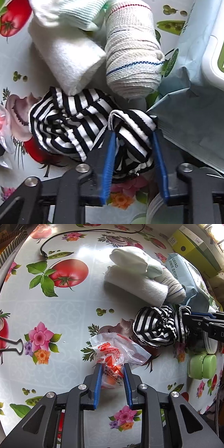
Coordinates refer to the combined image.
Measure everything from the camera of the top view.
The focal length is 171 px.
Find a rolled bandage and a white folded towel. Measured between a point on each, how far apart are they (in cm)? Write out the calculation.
Rolled bandage: at (132, 52), depth: about 11.4 cm
White folded towel: at (65, 58), depth: about 12.8 cm
Offset in the image plane: about 5.3 cm
Depth offset = 12.8 - 11.4 = 1.4 cm
Straight-line distance = sqrt(offset in the image plane^2 + depth offset^2) = sqrt(5.3^2 + 1.4^2) = 5.5 cm
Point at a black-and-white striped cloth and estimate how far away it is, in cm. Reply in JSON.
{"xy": [77, 121], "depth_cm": 13.6}
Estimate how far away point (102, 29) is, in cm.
13.6
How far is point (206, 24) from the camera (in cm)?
9.6
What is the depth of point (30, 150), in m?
0.16
